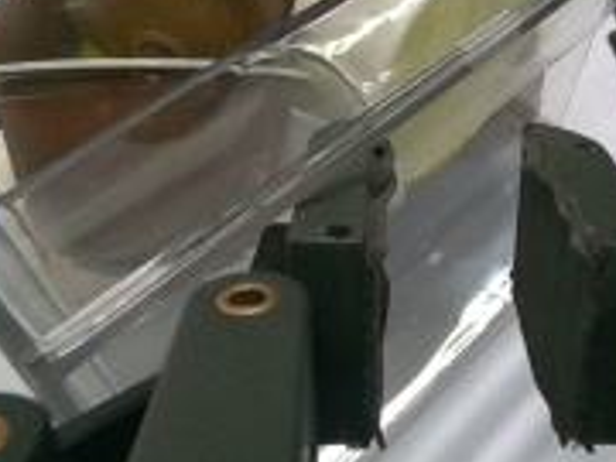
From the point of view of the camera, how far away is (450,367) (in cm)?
18.0

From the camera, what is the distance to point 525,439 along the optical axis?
0.553ft

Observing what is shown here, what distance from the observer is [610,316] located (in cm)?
6.7

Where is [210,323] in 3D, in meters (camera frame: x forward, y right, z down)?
(0.065, -0.008, 0.008)

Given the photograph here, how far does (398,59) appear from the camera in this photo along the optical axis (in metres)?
0.100

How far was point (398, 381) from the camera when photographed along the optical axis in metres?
0.178

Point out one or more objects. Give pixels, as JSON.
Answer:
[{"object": "clear box", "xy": [189, 200]}]

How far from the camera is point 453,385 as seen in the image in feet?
0.584

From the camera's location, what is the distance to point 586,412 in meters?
0.071

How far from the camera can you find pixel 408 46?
0.101 meters

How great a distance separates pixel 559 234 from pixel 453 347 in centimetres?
11.2

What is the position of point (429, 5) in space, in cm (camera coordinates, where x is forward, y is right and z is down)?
(10.4, 1.8, -3.2)
